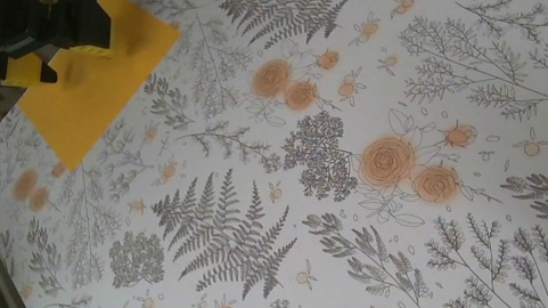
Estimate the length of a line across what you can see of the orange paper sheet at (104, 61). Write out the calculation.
Real size ≈ 19.5 cm
Opposite edges: (44, 138), (143, 12)
Size in pixels = sqrt((143 - 44)^2 + (138 - 12)^2) = 160 px
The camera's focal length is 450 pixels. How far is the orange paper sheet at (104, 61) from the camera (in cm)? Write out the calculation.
Distance = focal length * real size / size in pixels = 450 * 19.5 / 160 = 54.8 cm
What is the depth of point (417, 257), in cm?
29.4
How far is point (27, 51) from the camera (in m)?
0.430
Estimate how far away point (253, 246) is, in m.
0.350
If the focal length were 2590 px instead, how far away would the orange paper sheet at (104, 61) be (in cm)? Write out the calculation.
Distance = focal length * real size / size in pixels = 2590 * 19.5 / 160 = 315.7 cm
